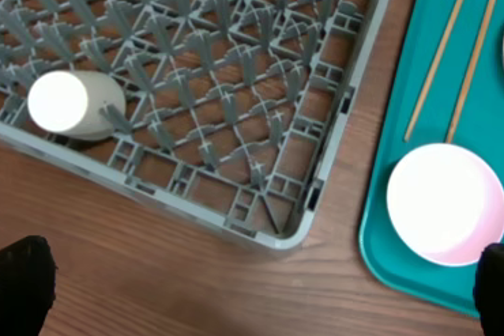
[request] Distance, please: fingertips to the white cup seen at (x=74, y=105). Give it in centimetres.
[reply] About 35.7 centimetres straight-line.
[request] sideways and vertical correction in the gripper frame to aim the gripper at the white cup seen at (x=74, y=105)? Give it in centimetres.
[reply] Move the gripper 17.6 centimetres to the left and 10.5 centimetres down.
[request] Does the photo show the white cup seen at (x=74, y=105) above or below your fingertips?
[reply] The white cup seen at (x=74, y=105) appears above the fingertips in the photo.
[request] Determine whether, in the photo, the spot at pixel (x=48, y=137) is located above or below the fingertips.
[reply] The spot at pixel (x=48, y=137) appears above the fingertips in the photo.
